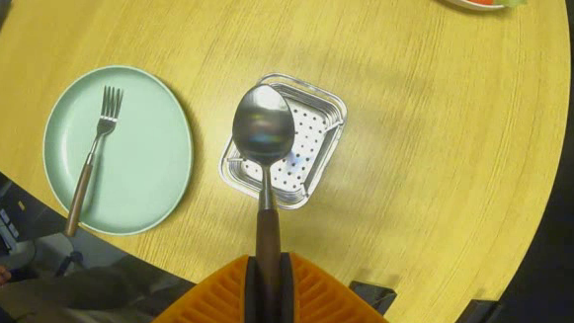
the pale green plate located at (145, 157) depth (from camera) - 338 millimeters
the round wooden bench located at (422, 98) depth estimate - 325 millimeters
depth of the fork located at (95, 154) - 342 millimeters
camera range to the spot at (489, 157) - 320 millimeters
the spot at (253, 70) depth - 337 millimeters
